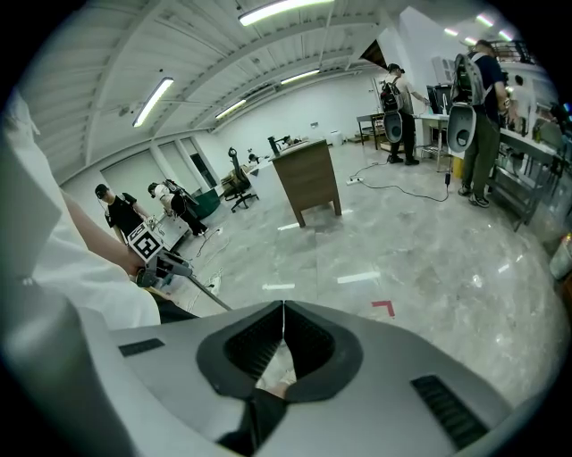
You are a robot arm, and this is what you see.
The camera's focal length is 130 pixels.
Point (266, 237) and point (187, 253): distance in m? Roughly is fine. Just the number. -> 1.7
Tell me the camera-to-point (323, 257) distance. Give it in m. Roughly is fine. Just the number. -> 1.0
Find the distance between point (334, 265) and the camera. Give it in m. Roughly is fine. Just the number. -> 0.9
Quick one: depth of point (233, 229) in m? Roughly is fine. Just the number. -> 2.0
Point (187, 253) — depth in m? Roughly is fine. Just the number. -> 2.1
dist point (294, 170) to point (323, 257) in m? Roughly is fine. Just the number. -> 0.7
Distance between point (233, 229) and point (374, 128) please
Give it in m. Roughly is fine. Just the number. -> 3.7
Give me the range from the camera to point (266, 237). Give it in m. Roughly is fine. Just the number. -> 1.5
